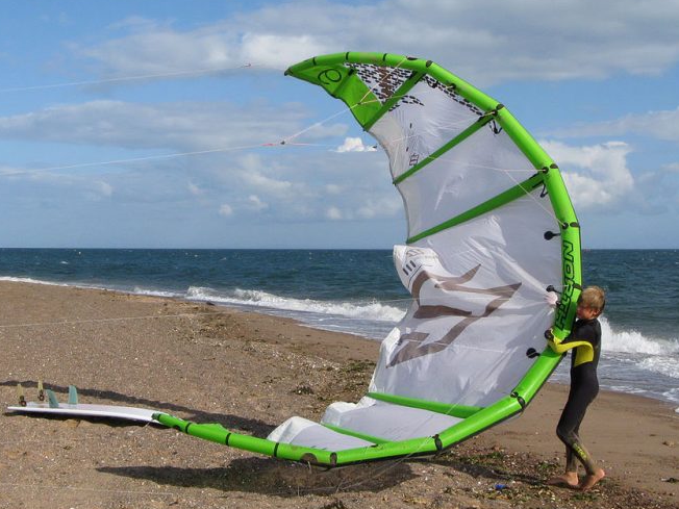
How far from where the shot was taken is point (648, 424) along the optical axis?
8.50m

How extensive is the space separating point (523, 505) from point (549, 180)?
7.39 ft

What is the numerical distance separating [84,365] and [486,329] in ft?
20.7

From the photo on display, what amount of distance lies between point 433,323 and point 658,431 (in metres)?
3.26

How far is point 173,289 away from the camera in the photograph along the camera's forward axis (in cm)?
3539

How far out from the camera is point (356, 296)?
3134 cm

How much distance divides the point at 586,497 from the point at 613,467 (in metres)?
1.10

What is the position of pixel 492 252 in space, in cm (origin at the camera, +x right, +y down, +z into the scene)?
(120, -2, 619)

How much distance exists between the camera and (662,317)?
22419 millimetres

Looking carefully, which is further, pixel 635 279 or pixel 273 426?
pixel 635 279

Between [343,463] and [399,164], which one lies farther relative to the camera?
[399,164]

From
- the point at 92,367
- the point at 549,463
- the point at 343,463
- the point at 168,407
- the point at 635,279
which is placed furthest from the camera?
the point at 635,279

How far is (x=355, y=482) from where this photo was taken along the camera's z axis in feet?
18.5

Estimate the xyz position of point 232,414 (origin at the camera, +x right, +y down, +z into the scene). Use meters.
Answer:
(-1.07, 1.60, 7.89)

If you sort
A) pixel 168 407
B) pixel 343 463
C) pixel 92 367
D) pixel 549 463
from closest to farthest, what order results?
1. pixel 343 463
2. pixel 549 463
3. pixel 168 407
4. pixel 92 367

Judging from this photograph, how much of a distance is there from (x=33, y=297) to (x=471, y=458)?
18880 millimetres

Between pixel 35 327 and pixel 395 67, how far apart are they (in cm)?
1043

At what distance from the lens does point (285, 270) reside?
195 ft

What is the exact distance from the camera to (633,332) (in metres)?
18.5

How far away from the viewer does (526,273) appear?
5.92 metres

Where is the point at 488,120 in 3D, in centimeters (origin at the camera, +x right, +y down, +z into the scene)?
(113, -101, 596)

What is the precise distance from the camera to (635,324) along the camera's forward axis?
2074 cm
